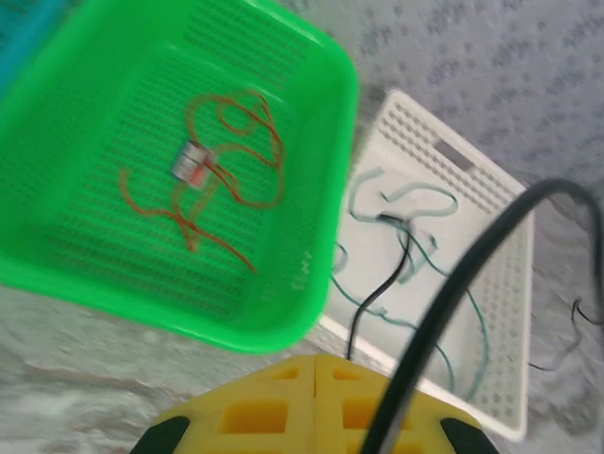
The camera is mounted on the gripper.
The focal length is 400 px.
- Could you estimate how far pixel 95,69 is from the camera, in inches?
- Around 14 inches.
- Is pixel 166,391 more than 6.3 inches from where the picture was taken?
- Yes
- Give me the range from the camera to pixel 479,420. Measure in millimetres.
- Estimated at 350 millimetres.
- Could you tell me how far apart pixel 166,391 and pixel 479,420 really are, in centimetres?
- Around 27 centimetres, point to point.
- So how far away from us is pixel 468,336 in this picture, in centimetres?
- Roughly 48 centimetres.
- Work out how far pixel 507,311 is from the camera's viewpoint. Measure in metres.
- About 0.46 metres.
